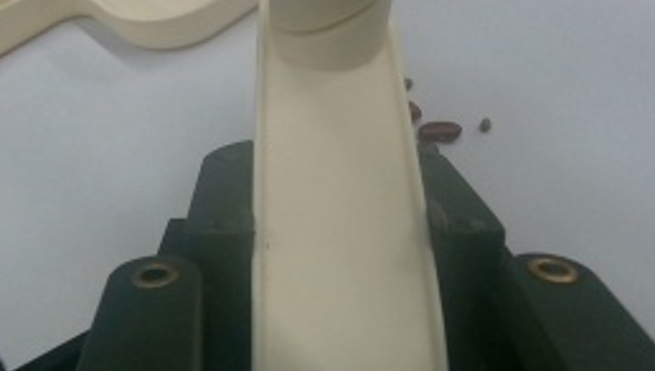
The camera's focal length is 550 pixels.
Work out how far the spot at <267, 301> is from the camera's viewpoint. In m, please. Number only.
0.075
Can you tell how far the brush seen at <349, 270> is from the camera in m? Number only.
0.078
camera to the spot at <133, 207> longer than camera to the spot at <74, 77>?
No.
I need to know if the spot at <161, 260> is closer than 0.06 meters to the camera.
No.
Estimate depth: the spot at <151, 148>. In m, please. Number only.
0.212
